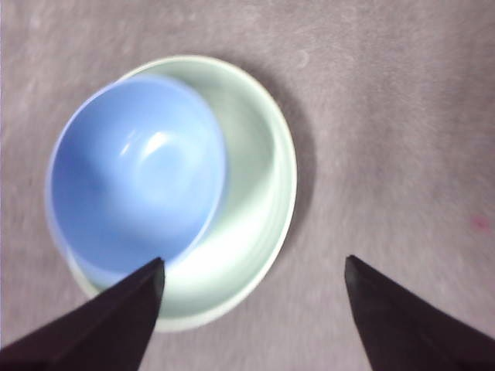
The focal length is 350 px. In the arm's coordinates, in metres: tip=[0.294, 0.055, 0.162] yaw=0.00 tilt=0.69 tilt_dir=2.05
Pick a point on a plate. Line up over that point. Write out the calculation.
Plate: at (260, 193)
Where the gripper would land: (320, 268)
Offset right in the picture ≈ -0.043 m
Offset up in the picture ≈ 0.055 m
Picture right, in the arm's axes = (cos(yaw), sin(yaw)) = (cos(0.00), sin(0.00)) = (1.000, 0.000)
Picture up, in the arm's axes = (-sin(yaw), cos(yaw)) = (0.000, 1.000)
Move = offset right × picture right + offset up × picture up = -0.043 × (1.000, 0.000) + 0.055 × (0.000, 1.000) = (-0.043, 0.055) m
Target = tip + move = (0.294, 0.055) + (-0.043, 0.055) = (0.251, 0.110) m
Distance to move = √((-0.043)² + 0.055²) = 0.070 m
Lined up already (within 0.02 m)? 0.070 ≥ 0.02, so no
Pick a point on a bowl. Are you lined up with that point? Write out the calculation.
Bowl: at (135, 174)
Where the gripper would land: (320, 268)
Offset right in the picture ≈ -0.156 m
Offset up in the picture ≈ 0.077 m
Picture right, in the arm's axes = (cos(yaw), sin(yaw)) = (cos(0.00), sin(0.00)) = (1.000, 0.000)
Picture up, in the arm's axes = (-sin(yaw), cos(yaw)) = (0.000, 1.000)
Move = offset right × picture right + offset up × picture up = -0.156 × (1.000, 0.000) + 0.077 × (0.000, 1.000) = (-0.156, 0.077) m
Target = tip + move = (0.294, 0.055) + (-0.156, 0.077) = (0.138, 0.132) m
Distance to move = √((-0.156)² + 0.077²) = 0.174 m
Lined up (within 0.02 m)? 0.174 ≥ 0.02, so no
